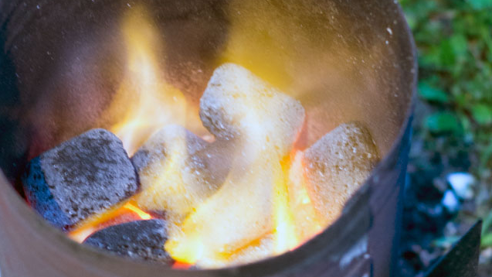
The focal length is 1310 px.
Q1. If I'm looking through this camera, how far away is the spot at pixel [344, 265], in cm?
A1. 50.2 centimetres

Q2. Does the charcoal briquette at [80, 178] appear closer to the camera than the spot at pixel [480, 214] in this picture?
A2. yes

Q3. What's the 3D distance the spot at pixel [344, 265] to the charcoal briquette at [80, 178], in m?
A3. 0.159 metres

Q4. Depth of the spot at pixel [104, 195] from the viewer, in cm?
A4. 61.0 centimetres

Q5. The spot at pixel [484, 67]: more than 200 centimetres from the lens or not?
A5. no

